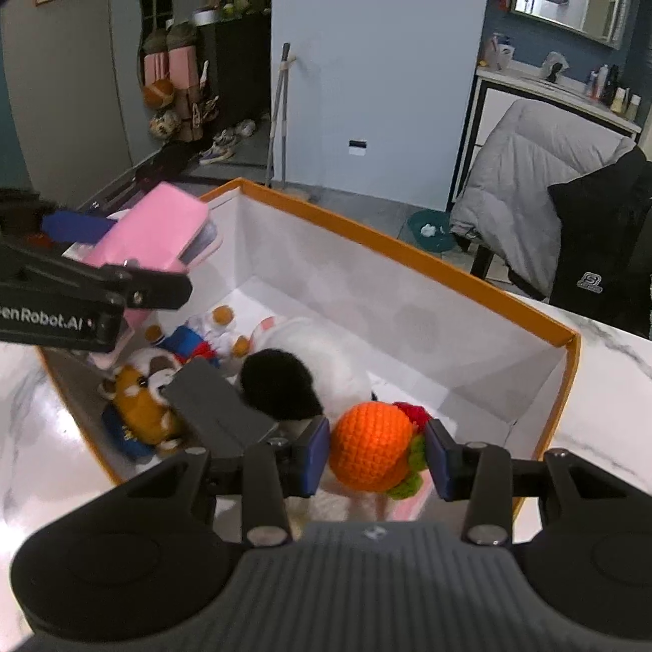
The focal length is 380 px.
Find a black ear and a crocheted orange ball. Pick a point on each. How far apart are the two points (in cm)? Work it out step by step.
Black ear: at (274, 381), depth ≈ 19.6 cm
Crocheted orange ball: at (372, 438), depth ≈ 13.6 cm
Difference across the image ≈ 5.5 cm
Depth difference = 19.6 − 13.6 = 6.0 cm
Total distance = √(difference across the image² + depth difference²) = √(5.5² + 6.0²) = 8.1 cm
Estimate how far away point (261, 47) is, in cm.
229.9
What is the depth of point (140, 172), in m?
1.840
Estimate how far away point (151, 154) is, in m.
2.086
